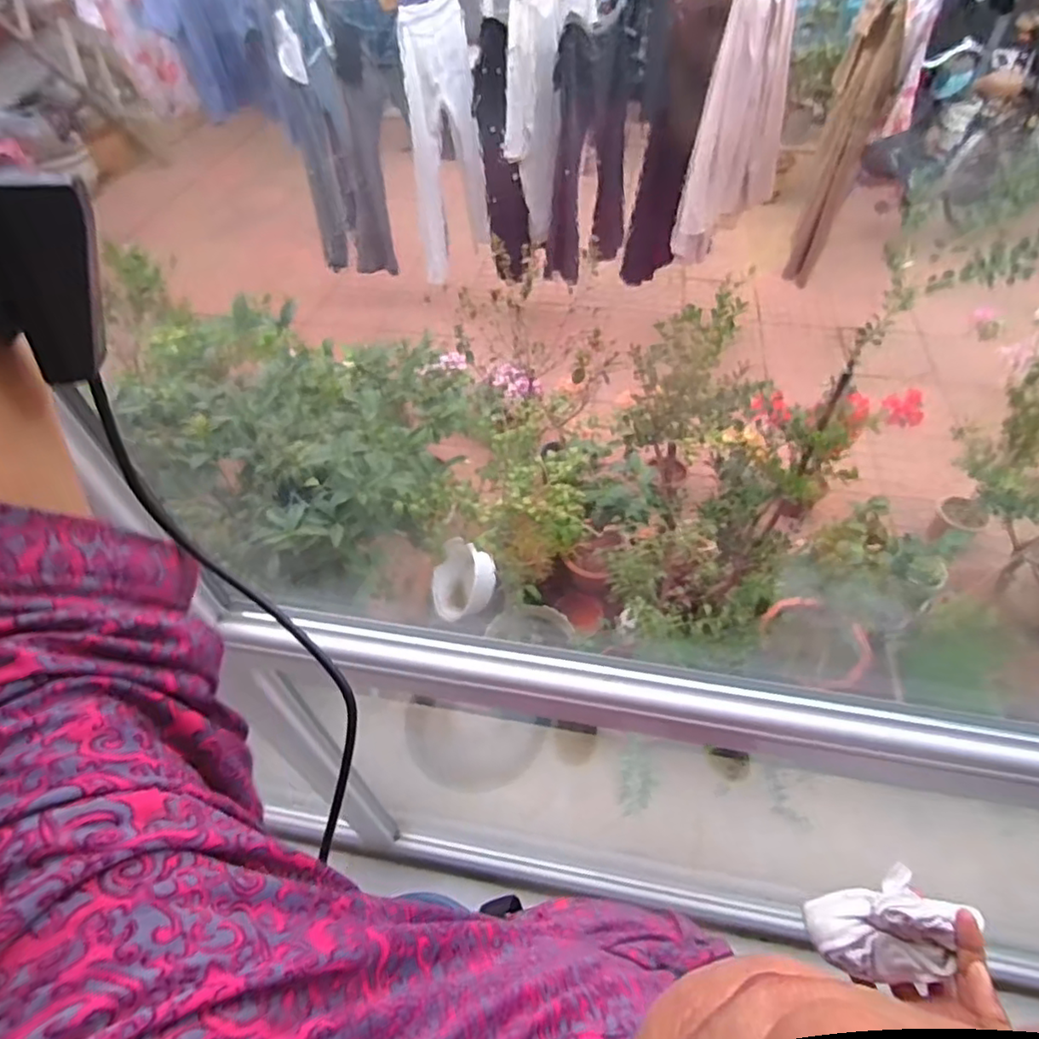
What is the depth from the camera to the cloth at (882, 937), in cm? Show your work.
Edges: (814, 897), (948, 979)
Physical span parallel to the image plane ≈ 12.4 cm
Span in the image = √((948 − 814)² + (979 − 897)²) = 157 px
Focal length ≈ 610 px
Distance = focal length × physical span / span in the image = 610 × 12.4 / 157 = 48.2 cm
